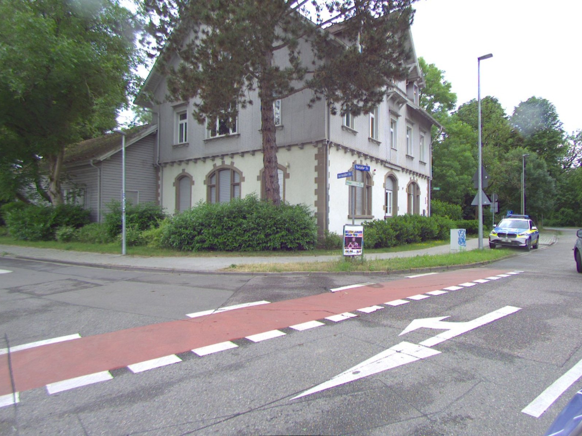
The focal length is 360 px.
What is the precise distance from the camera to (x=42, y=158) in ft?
75.2

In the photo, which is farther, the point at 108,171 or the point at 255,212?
the point at 108,171

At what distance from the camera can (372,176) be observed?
66.6 ft

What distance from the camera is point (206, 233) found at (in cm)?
1349

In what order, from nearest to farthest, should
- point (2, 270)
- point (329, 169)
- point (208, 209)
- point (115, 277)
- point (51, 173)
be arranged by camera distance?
point (115, 277) → point (2, 270) → point (208, 209) → point (329, 169) → point (51, 173)

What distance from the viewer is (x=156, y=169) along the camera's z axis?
78.9 ft

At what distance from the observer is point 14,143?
73.9 ft

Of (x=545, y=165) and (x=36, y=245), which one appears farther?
(x=545, y=165)

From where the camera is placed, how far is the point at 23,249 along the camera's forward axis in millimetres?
16853

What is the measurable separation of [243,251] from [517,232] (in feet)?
45.3

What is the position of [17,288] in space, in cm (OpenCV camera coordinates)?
(-612, 151, 824)

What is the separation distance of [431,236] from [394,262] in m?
10.3

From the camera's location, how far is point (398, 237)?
58.3ft

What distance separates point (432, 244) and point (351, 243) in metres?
9.72

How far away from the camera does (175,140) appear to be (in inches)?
890

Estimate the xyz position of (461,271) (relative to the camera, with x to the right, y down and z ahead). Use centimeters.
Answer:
(495, 149, 1039)

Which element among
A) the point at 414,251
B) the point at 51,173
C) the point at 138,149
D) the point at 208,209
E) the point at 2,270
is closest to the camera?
the point at 2,270

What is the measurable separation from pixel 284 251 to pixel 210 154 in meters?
9.25

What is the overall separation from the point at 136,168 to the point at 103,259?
473 inches

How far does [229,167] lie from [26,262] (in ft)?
33.0

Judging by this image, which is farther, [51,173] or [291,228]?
[51,173]

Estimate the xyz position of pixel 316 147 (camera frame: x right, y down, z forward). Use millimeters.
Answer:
(1170, -3109, 16485)

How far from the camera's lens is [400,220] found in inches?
695
